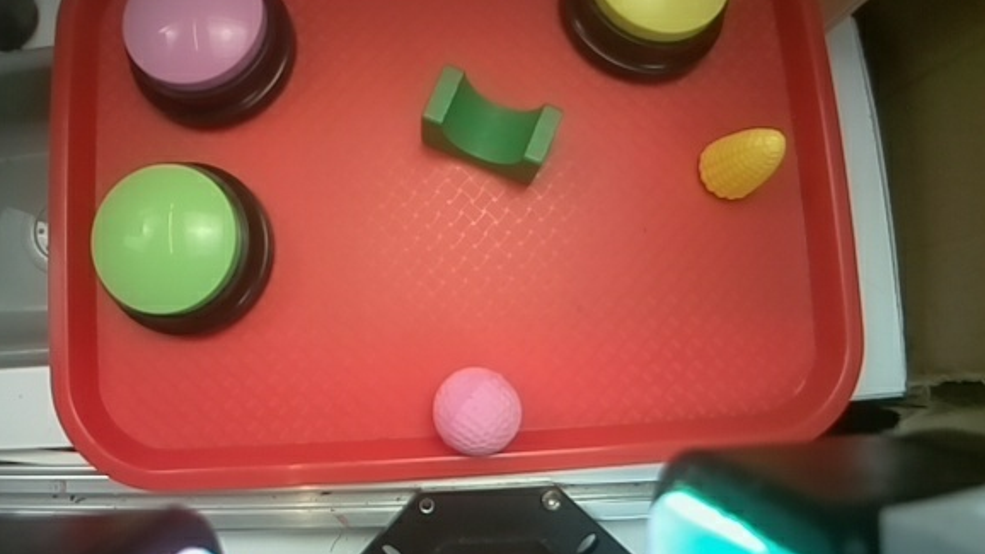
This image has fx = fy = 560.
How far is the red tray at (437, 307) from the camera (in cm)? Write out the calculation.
True span: about 41.8 cm
Edges: (51, 207), (847, 207)
Span in pixels = 847 - 51 = 796 px
Distance from the camera = focal length * true span / span in pixels = 560 * 41.8 / 796 = 29.4 cm
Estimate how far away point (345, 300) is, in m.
0.29
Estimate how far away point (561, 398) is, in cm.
29.2
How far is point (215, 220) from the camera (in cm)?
26.0
